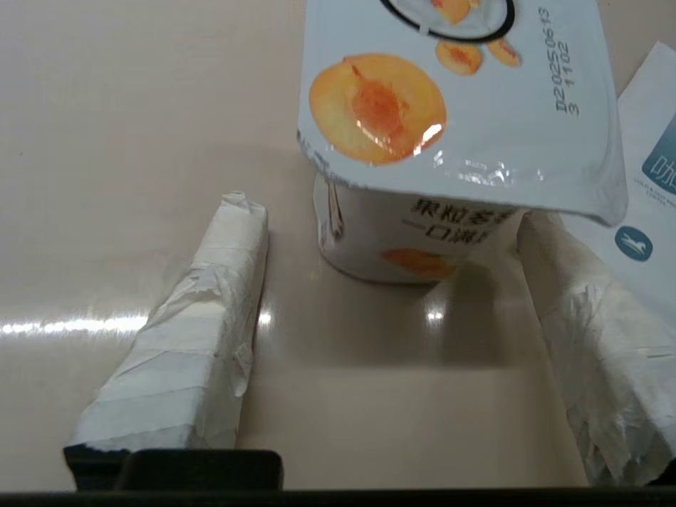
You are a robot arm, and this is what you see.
Prompt: How far off is the spot at pixel (x=43, y=449) from whoever took this picture? Use a full sentence.
Response: By my estimate, the spot at pixel (x=43, y=449) is 9.8 centimetres from the camera.

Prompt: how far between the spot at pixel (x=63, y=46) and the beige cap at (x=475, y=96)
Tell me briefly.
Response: I can't see the beige cap here.

